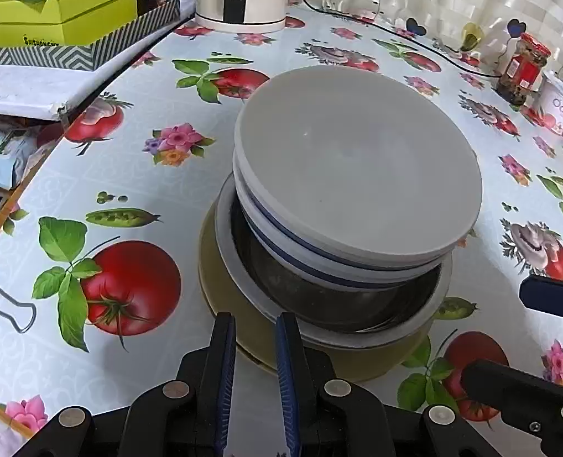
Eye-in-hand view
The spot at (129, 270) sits 7.9 inches from the camera.
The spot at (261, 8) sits 16.2 inches from the camera.
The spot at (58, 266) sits 7.5 inches from the camera.
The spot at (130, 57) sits 15.1 inches from the camera.
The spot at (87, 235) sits 8.2 inches from the camera.
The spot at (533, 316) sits 8.9 inches from the camera.
